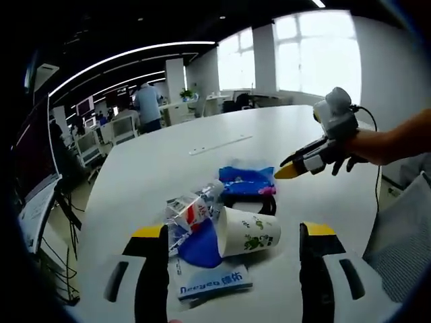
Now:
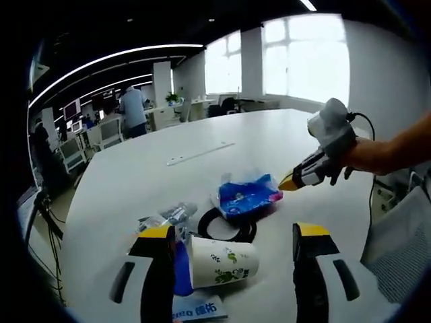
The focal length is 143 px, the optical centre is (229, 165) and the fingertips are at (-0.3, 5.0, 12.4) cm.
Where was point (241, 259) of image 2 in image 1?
[267, 226]
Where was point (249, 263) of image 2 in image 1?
[273, 230]
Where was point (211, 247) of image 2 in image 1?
[242, 215]
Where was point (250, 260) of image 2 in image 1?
[274, 228]
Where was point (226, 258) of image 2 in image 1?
[254, 225]
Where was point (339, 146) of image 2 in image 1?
[342, 130]
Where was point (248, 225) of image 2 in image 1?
[269, 204]
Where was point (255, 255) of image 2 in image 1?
[278, 224]
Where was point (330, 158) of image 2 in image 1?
[334, 140]
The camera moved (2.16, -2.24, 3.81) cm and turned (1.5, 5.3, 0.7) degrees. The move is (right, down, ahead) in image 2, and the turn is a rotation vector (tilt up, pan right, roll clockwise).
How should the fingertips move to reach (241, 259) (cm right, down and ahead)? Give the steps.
Match in image 1: (267, 226)
Lens distortion: too large to triangulate
Estimated depth ≈ 14.2 cm
Right of the camera ≈ 1.4 cm
Down from the camera ≈ 11.1 cm
Offset = (right, down, depth) − fingertips = (1.4, 11.1, 14.2) − (-0.3, 5.0, 12.4) = (1.7, 6.1, 1.8) cm
Between the fingers? no
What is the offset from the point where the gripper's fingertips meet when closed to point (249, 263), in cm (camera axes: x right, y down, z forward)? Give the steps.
Match in image 1: (273, 230)
Lens distortion: too large to triangulate
Estimated depth ≈ 14.2 cm
Right of the camera ≈ 2.4 cm
Down from the camera ≈ 11.8 cm
Offset = (right, down, depth) − fingertips = (2.4, 11.8, 14.2) − (-0.3, 5.0, 12.4) = (2.7, 6.8, 1.8) cm
Between the fingers? no
